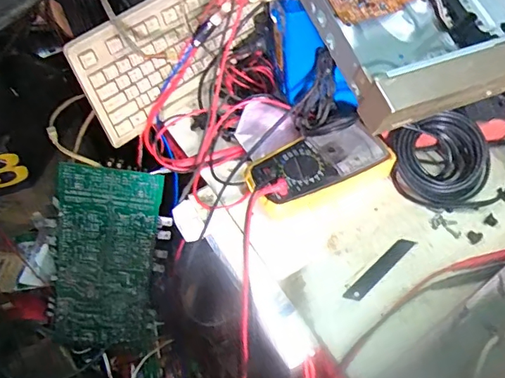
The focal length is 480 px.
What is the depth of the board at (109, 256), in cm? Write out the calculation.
Endpoints: (111, 168), (97, 347)
True span ≈ 30.3 cm
Apparent span = sqrt((111 - 97)^2 + (347 - 168)^2) = 180 px
Depth = focal length * true span / apparent span = 480 * 30.3 / 180 = 80.8 cm
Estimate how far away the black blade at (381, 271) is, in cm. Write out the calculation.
Endpoints: (349, 299), (409, 240)
True span ≈ 8.7 cm
Apparent span = sqrt((409 - 349)^2 + (299 - 240)^2) = 84 px
Depth = focal length * true span / apparent span = 480 * 8.7 / 84 = 49.7 cm
